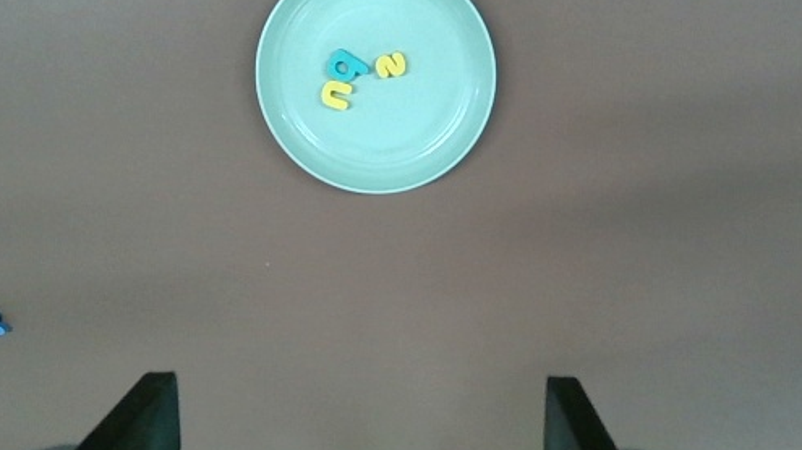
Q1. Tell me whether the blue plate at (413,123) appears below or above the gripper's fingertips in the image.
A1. Above.

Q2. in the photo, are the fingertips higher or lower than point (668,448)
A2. Higher.

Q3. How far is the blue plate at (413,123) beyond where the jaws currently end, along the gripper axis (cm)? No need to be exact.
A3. 39

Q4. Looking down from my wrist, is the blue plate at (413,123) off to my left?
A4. No.

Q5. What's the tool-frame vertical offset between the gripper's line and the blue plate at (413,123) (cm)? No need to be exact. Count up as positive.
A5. +5

